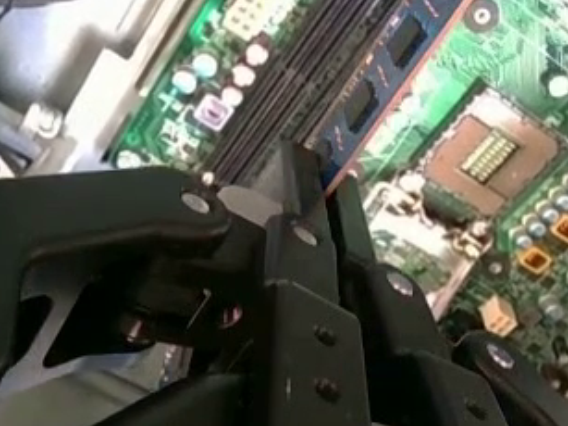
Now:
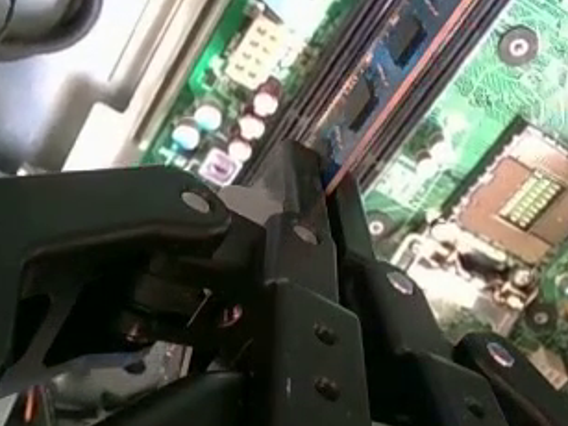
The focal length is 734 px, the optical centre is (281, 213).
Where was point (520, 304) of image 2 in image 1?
[477, 253]
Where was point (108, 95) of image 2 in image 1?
[115, 43]
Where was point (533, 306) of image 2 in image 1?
[488, 256]
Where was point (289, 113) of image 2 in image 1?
[277, 65]
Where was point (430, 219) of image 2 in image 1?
[398, 170]
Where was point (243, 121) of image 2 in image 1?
[236, 69]
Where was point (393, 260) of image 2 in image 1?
[364, 205]
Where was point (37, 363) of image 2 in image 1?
on the gripper
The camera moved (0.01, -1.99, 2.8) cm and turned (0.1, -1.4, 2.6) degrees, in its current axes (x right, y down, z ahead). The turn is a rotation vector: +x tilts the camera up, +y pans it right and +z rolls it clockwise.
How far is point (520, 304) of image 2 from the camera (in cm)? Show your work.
Same point in image 1: (477, 253)
Lens distortion: small
Without the rotation = (477, 253) rotated by (-0.1, 1.4, -2.6) degrees = (498, 245)
Shift in y = 245 − 304 = -59 px
Pixels from centre = 245 − 213 = 32 px
Depth = (focal length × move down − pixels from centre × move ahead) ÷ shift = (734 × (-1.99) − 32 × 2.8) ÷ (-59) = (-1460.66 − 89.6) ÷ (-59) = -1550.26 ÷ (-59) = 26.3 cm
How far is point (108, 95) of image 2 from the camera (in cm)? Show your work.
Same point in image 1: (115, 43)
Lens distortion: small
Without the rotation = (115, 43) rotated by (-0.1, 1.4, -2.6) degrees = (126, 53)
Shift in y = 53 − 95 = -42 px
Pixels from centre = 53 − 213 = -160 px
Depth = (focal length × move down − pixels from centre × move ahead) ÷ shift = (734 × (-1.99) − (-160) × 2.8) ÷ (-42) = (-1460.66 − (-448)) ÷ (-42) = -1012.66 ÷ (-42) = 24.1 cm
